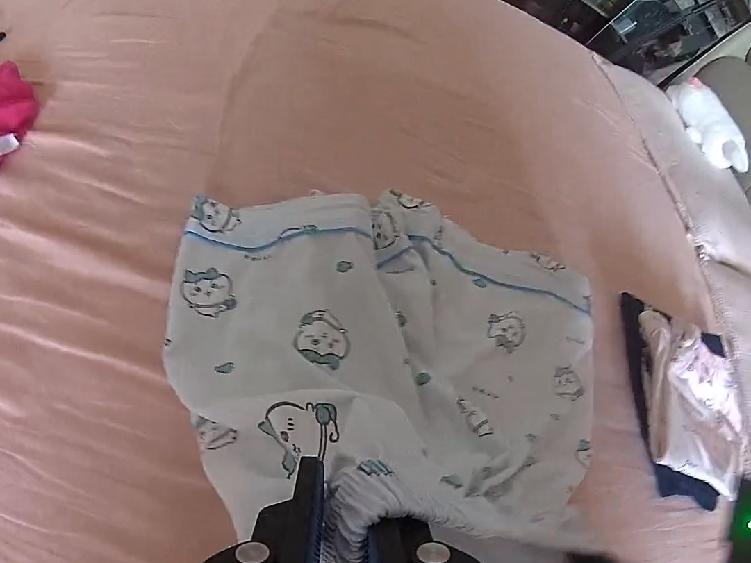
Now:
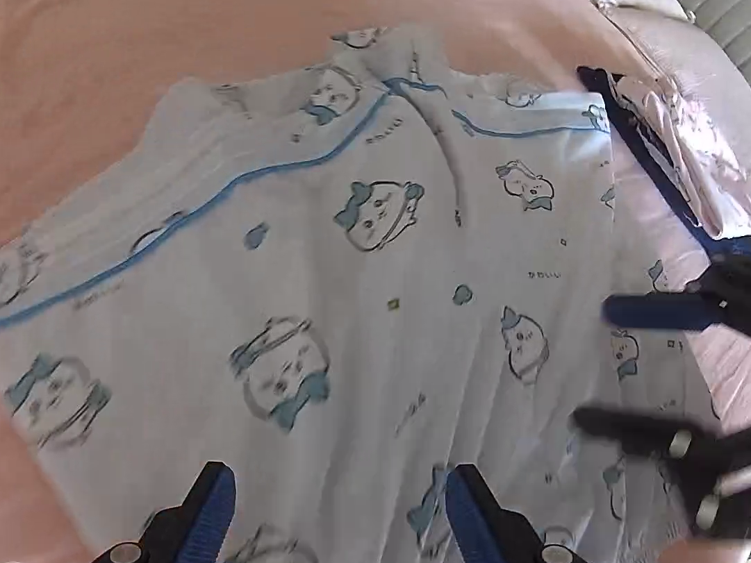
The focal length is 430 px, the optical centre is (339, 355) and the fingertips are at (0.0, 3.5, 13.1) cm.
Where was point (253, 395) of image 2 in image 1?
[299, 336]
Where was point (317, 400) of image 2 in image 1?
[330, 368]
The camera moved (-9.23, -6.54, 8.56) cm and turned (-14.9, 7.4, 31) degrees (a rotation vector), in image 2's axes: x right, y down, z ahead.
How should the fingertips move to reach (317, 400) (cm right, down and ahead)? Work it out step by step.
Same point in image 1: (330, 368)
Lens distortion: small
Corrected for the turn = (330, 368) rotated by (14.9, -7.4, -31) degrees = (253, 277)
Disparity in y = 277 - 400 = -123 px
Pixels from centre = 277 - 355 = -78 px
Depth = (focal length * move down - pixels from centre * move ahead) / disparity = (430 * (-6.54) - (-78) * 8.56) / (-123) = (-2812.2 - (-667.68)) / (-123) = -2144.52 / (-123) = 17.4 cm
Right of the camera = (x - centre x) * depth / focal length = (317 - 339) * 17.4 / 430 = -0.9 cm
Down from the camera = (y - centre y) * depth / focal length = (400 - 355) * 17.4 / 430 = 1.8 cm
From the fingertips = (right, down, depth) - fingertips = (-0.9, 1.8, 17.4) - (0.0, 3.5, 13.1) = (-0.9, -1.7, 4.3) cm
Between the fingers? no
